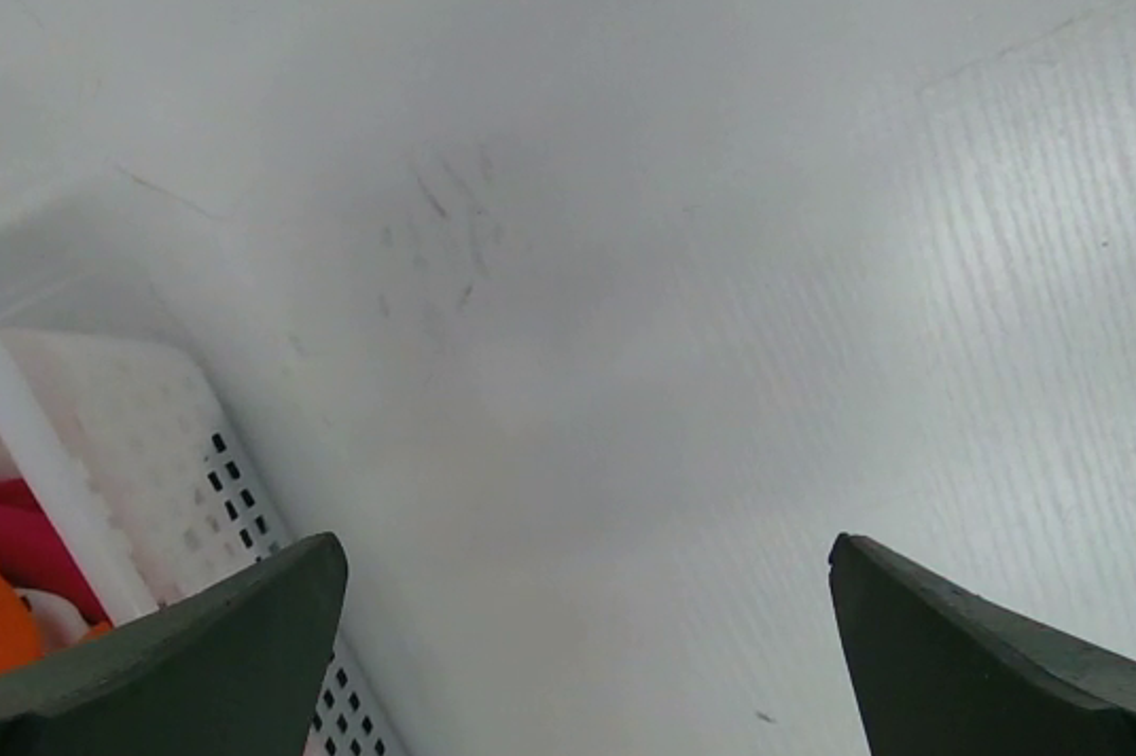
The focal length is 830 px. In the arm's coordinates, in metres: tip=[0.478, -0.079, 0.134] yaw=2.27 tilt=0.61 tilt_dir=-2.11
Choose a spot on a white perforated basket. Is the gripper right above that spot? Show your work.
White perforated basket: pixel (117, 435)
Spot straight below the gripper: (673, 399)
Gap right in the picture ≈ -0.144 m
Gap up in the picture ≈ -0.002 m
Picture right, in the arm's axes = (cos(yaw), sin(yaw)) = (cos(2.27), sin(2.27)) = (-0.644, 0.765)
Picture up, in the arm's axes = (-sin(yaw), cos(yaw)) = (-0.765, -0.644)
Move = gap right * picture right + gap up * picture up = -0.144 * (-0.644, 0.765) + (-0.002) * (-0.765, -0.644) = (0.094, -0.109) m
Goal = tip + move = (0.478, -0.079) + (0.094, -0.109) = (0.572, -0.188) m
Distance to move = sqrt(0.094^2 + (-0.109)^2) = 0.144 m
Lined up (within 0.02 m)? 0.144 >= 0.02, so no
